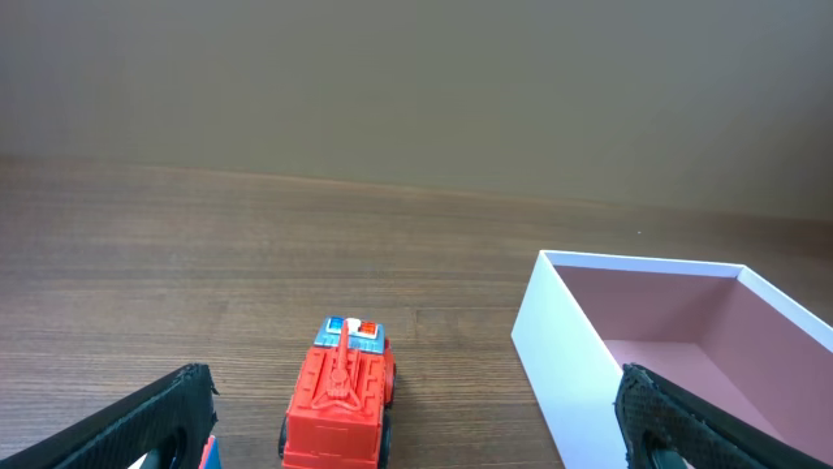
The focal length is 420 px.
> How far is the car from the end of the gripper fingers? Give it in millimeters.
Roughly 134 millimeters
